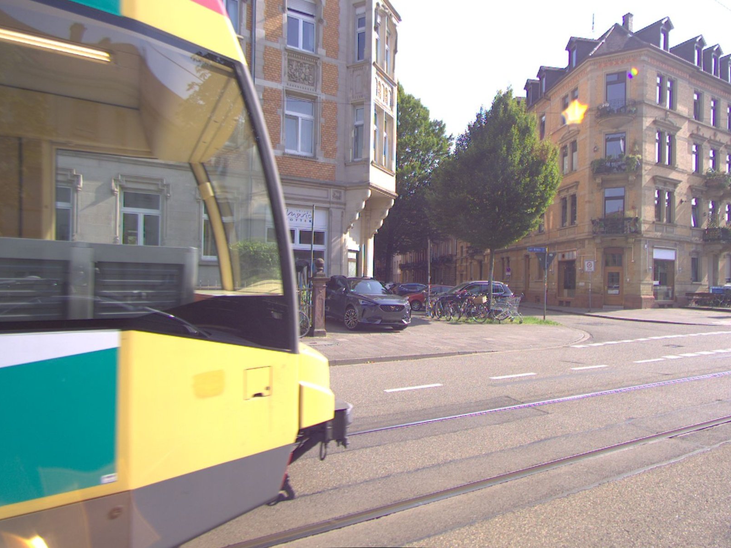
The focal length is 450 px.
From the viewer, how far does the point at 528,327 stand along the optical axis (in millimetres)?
15634

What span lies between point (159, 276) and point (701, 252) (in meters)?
40.0

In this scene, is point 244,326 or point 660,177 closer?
point 244,326

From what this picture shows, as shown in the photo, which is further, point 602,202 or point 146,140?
point 602,202

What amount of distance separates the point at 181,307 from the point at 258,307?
1.30 ft

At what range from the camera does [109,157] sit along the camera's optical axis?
6.11 ft

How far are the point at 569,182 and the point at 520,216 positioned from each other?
52.8 feet

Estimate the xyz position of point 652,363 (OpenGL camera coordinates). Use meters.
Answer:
(5.73, -1.71, -8.75)

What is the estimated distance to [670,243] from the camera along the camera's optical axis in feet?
95.8

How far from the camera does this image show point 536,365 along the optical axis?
852 cm

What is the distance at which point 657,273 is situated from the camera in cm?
3100

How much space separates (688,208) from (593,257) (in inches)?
368

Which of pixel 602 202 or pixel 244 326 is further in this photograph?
pixel 602 202

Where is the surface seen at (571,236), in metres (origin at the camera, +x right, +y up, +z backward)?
(13.79, 2.40, -29.58)

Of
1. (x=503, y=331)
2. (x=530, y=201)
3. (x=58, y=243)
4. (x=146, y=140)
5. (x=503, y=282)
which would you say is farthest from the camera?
(x=503, y=282)

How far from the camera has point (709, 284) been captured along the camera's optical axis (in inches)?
1260

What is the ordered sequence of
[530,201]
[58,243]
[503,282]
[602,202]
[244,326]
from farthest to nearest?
[503,282], [602,202], [530,201], [244,326], [58,243]

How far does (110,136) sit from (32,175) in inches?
12.3

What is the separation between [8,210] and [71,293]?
346 millimetres

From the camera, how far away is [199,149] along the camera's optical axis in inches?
160

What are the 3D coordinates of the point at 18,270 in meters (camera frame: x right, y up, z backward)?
(-1.23, 0.01, -1.65)

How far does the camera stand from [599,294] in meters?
28.4

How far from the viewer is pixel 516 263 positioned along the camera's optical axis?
38791 mm
